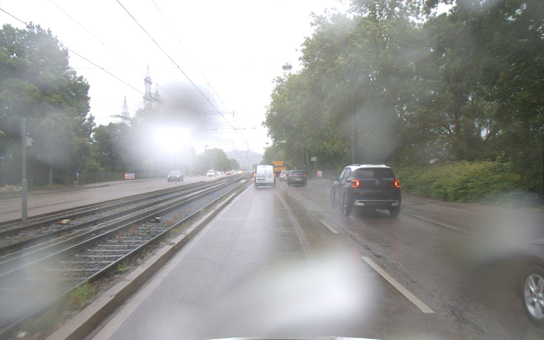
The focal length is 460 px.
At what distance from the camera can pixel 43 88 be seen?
4598cm

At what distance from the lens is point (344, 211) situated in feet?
45.6

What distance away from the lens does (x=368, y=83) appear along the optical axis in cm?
3962

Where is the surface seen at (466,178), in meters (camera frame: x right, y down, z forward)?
(8.44, 0.47, 20.28)

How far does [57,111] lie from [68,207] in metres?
26.4

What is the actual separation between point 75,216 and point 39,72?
34081 millimetres

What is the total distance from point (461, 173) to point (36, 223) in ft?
59.2

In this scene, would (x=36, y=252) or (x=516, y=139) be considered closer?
(x=36, y=252)

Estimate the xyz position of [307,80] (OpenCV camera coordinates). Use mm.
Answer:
(3309, -8660, 48081)

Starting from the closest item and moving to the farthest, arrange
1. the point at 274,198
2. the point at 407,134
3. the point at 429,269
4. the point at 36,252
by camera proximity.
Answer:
the point at 429,269
the point at 36,252
the point at 407,134
the point at 274,198

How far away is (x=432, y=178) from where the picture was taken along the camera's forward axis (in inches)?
940

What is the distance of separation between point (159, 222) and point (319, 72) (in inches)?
1380

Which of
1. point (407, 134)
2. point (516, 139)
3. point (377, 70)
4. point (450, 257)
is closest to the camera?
point (450, 257)

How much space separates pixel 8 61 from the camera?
143 feet

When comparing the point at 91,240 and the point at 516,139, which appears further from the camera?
the point at 516,139

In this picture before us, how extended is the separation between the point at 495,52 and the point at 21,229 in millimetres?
14009

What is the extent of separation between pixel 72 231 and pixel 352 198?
8347 millimetres

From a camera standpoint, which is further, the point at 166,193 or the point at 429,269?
the point at 166,193

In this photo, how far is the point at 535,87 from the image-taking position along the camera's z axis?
14.8 metres

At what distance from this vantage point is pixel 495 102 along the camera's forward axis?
698 inches

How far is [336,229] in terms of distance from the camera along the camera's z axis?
38.2 feet

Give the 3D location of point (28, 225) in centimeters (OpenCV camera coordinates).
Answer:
(-856, 192, 1581)

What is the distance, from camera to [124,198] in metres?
26.8
